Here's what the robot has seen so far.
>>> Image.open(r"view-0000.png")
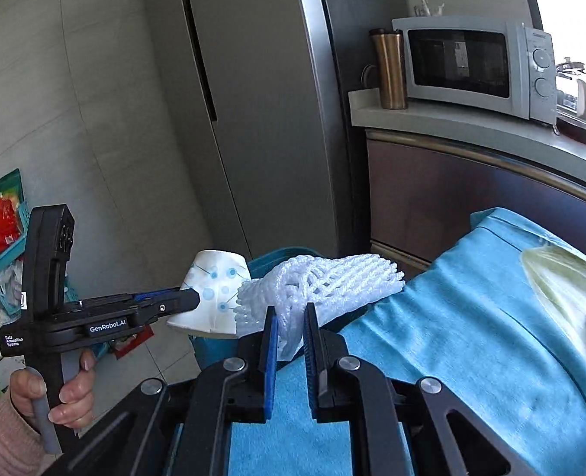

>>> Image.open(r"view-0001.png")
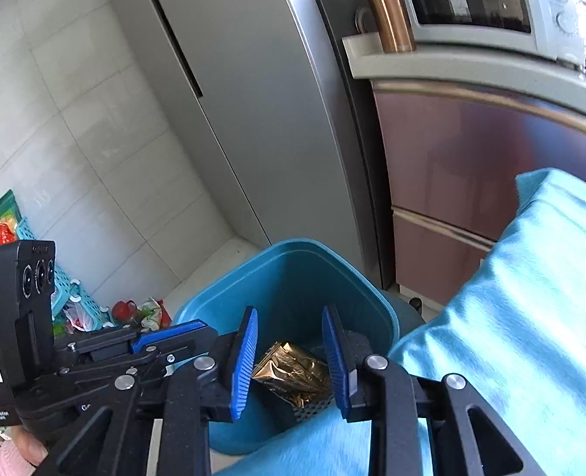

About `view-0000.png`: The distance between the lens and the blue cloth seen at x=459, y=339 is 16.4 centimetres.
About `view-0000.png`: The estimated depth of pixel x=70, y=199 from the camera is 90.7 centimetres.
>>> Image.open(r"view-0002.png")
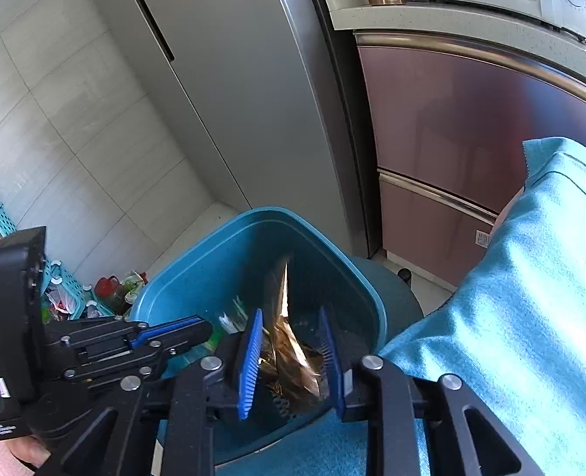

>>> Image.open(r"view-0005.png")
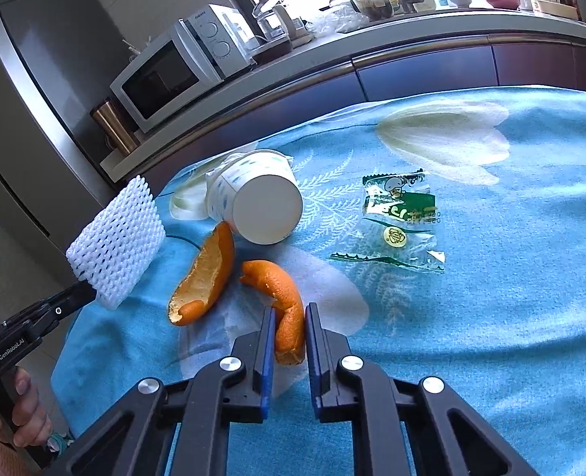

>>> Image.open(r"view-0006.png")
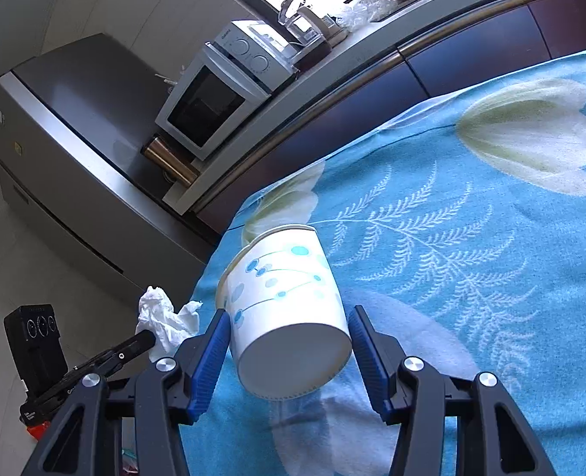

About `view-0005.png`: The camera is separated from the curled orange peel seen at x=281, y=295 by 12.6 centimetres.
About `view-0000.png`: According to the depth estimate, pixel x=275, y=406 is 15.4 centimetres from the camera.
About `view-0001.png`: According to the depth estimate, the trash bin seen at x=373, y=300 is 22.2 centimetres from the camera.
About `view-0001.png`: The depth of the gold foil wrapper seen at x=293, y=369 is 30.8 centimetres.
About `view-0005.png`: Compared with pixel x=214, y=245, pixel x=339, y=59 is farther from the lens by 26.3 centimetres.
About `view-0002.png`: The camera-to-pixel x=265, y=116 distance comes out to 57.1 centimetres.
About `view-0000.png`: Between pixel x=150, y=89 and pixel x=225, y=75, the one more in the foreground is pixel x=225, y=75.
